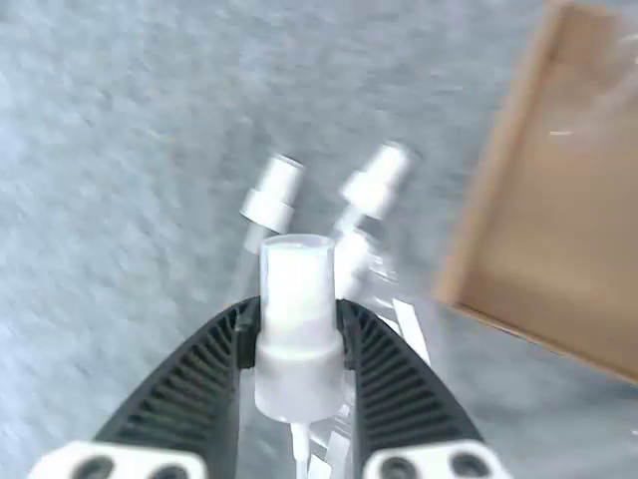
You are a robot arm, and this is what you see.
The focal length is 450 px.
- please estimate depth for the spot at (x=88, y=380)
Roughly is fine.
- Looks like 0.31 meters.
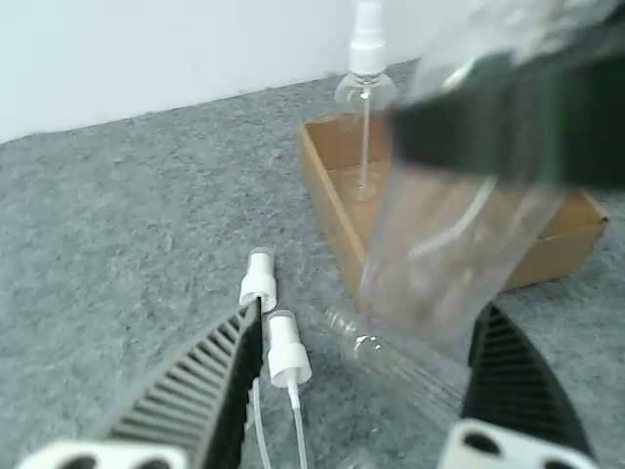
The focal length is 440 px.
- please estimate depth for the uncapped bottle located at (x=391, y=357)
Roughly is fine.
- Looks like 0.24 meters.
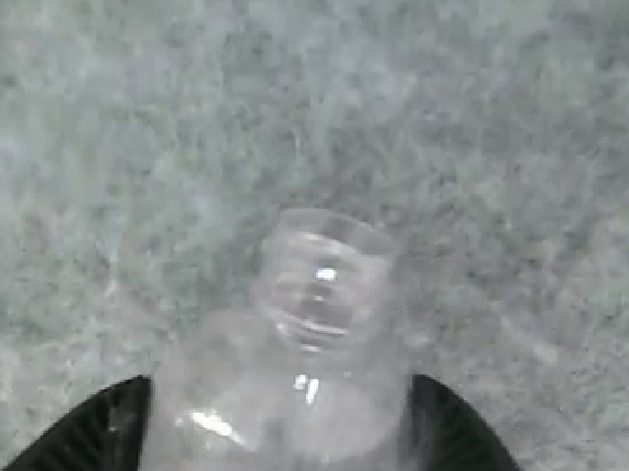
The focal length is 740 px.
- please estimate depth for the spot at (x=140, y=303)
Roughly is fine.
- Looks like 0.13 meters.
